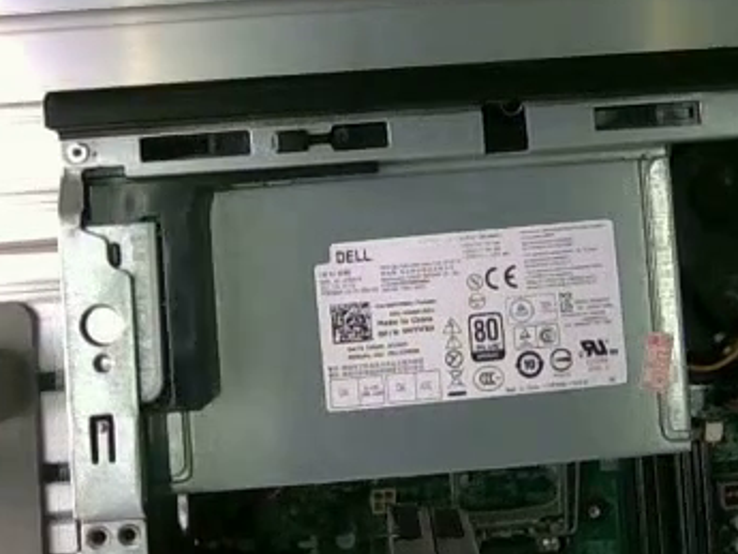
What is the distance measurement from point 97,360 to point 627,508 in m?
0.248

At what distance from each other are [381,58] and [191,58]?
0.085 meters

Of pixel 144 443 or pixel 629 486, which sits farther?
pixel 629 486

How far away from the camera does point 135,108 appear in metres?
0.203

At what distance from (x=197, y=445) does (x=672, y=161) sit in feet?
0.472

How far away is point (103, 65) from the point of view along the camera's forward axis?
1.219 ft

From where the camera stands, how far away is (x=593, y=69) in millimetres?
207

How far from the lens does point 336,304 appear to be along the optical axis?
0.712 feet

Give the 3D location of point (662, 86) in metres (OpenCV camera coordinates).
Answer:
(0.073, -0.048, 0.208)

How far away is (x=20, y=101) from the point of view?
1.217ft

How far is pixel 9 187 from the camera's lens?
0.372 m

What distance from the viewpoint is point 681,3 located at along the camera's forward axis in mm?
379

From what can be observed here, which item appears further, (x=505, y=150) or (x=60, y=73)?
(x=60, y=73)

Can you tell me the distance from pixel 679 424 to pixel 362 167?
0.344ft

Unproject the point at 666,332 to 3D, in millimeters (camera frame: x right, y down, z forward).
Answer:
(77, 14, 220)

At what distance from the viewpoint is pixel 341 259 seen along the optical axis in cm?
21.7

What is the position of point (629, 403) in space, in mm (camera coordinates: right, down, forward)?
(67, 32, 220)

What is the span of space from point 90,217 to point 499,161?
102mm

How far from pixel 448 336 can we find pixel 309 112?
67 mm

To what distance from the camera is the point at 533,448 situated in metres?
0.220
